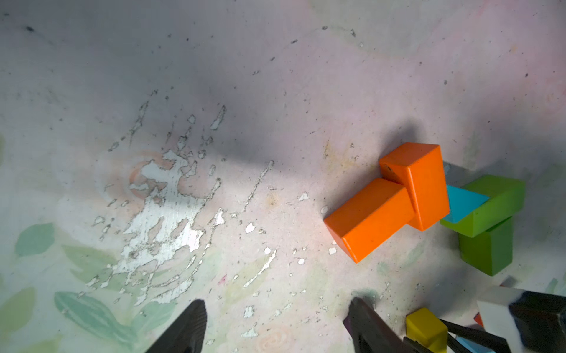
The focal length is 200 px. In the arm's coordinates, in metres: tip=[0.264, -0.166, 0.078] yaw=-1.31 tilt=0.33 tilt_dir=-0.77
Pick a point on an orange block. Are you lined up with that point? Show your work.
Orange block: at (378, 211)
Going straight down, the gripper lands at: (255, 228)
Offset right in the image ≈ 0.084 m
Offset up in the image ≈ 0.016 m
Image right, in the arm's axes = (cos(yaw), sin(yaw)) = (cos(-1.31), sin(-1.31)) = (0.258, -0.966)
Image up, in the arm's axes = (-sin(yaw), cos(yaw)) = (0.966, 0.258)
Move = offset right × image right + offset up × image up = 0.084 × (0.258, -0.966) + 0.016 × (0.966, 0.258) = (0.037, -0.077) m
Goal = tip + move = (0.264, -0.166) + (0.037, -0.077) = (0.301, -0.243) m
Length of the move = √(0.037² + (-0.077)²) = 0.085 m
Lined up (within 0.02 m)? 0.085 ≥ 0.02, so no
